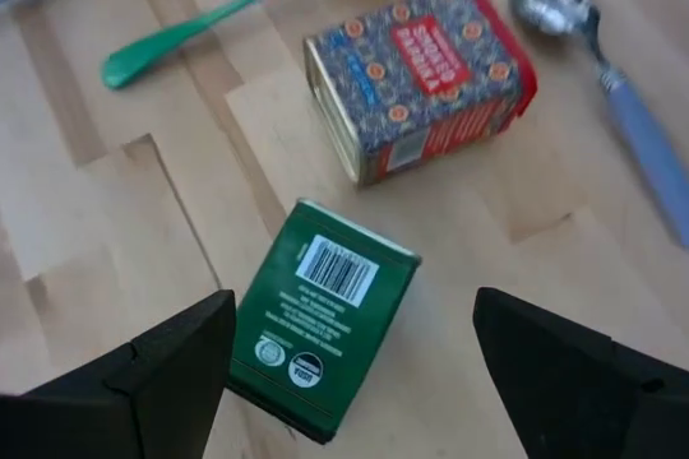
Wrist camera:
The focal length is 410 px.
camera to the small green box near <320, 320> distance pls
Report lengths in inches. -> Close to 6.6 inches.
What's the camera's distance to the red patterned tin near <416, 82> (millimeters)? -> 174 millimeters or so.
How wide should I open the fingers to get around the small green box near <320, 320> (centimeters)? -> Around 5.9 centimeters, I'd say.
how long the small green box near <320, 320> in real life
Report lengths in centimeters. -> I make the small green box near <320, 320> about 8.3 centimeters.
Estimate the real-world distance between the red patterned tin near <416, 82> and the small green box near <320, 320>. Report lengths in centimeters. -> The distance is about 10.8 centimeters.
